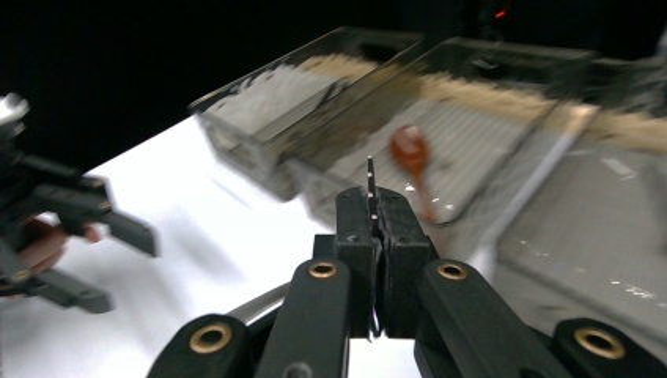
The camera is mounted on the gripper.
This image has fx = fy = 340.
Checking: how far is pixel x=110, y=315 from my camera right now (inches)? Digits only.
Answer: 11.7
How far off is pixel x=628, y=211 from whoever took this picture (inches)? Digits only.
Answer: 10.5
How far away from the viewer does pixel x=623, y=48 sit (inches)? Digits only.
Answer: 57.1
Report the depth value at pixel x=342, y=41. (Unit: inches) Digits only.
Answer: 20.3
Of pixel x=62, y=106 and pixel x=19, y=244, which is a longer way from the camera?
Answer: pixel x=62, y=106
